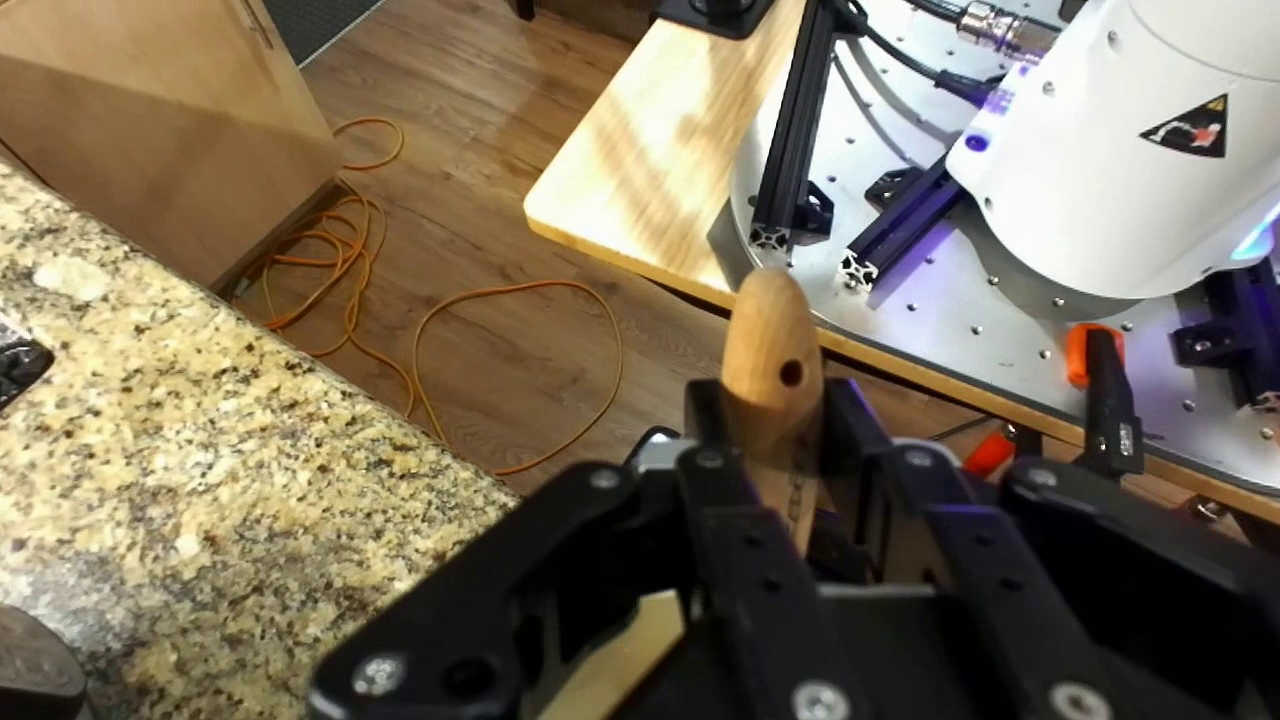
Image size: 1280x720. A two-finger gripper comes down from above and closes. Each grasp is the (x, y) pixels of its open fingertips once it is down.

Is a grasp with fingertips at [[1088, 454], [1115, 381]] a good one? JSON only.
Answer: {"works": false, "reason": "too_narrow"}

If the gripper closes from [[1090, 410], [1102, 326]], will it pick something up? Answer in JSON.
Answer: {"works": false, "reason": "finger_hits_object"}

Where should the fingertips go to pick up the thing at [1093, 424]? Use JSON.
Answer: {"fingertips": [[1053, 408], [1152, 426]]}

